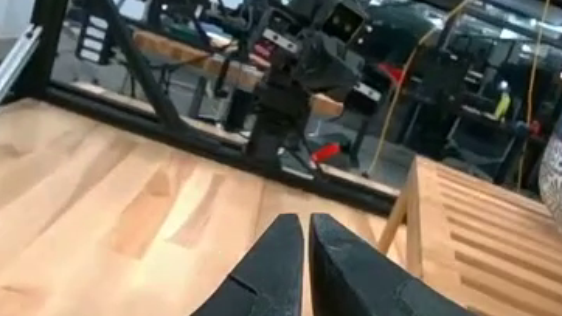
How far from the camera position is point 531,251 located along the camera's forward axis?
27.9 centimetres

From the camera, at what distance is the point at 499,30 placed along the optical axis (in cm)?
472.0

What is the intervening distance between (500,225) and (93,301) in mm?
290

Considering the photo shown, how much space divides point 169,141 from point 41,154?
229mm

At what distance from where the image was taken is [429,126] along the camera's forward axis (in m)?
4.853

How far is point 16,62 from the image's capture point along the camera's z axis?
2.322 ft

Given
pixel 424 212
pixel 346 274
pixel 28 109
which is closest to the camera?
pixel 346 274

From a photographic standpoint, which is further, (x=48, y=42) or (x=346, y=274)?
(x=48, y=42)

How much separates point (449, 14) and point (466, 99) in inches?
31.70

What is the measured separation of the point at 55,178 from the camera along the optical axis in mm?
540

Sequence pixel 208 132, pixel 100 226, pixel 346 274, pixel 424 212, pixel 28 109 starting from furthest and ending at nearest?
pixel 208 132
pixel 28 109
pixel 100 226
pixel 424 212
pixel 346 274

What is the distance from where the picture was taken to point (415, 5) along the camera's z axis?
466.1 cm

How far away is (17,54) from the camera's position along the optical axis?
711 mm

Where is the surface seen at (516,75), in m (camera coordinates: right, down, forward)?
(2.194, -0.775, 4.762)

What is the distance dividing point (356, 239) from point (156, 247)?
0.415m

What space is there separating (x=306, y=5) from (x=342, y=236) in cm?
56.1

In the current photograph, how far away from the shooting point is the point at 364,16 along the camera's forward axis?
0.606 meters

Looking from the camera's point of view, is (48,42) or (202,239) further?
(48,42)

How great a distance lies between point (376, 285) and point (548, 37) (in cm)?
538.5

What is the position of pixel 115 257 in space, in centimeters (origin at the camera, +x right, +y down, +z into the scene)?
(-14.5, 8.8, 44.2)

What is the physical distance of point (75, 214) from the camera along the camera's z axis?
19.17 inches

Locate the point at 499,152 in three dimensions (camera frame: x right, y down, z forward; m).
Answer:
(2.076, -0.052, 4.862)

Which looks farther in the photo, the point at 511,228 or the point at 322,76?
the point at 322,76
